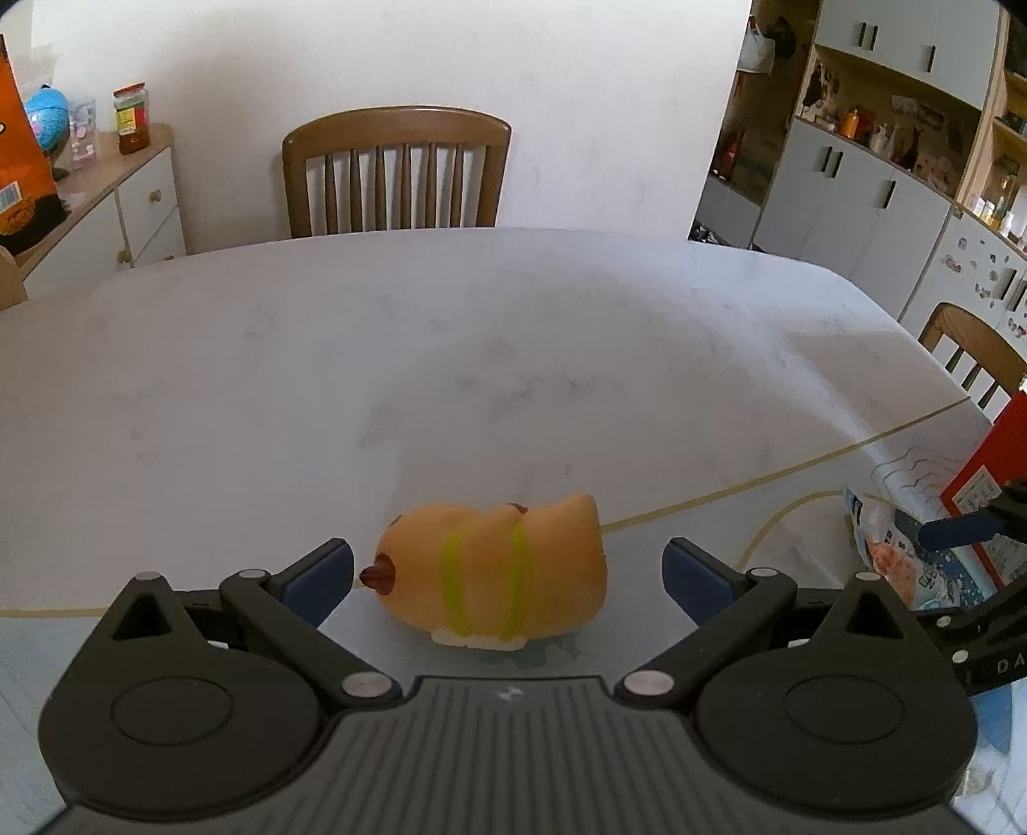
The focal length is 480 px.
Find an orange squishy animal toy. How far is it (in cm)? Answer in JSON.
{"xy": [498, 569], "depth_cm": 12.6}
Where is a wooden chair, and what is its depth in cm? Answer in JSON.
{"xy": [395, 174], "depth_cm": 86.3}
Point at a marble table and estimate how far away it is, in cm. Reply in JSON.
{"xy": [450, 334], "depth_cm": 29.0}
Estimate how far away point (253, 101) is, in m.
0.64
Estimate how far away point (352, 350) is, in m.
0.27
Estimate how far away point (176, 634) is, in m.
0.06
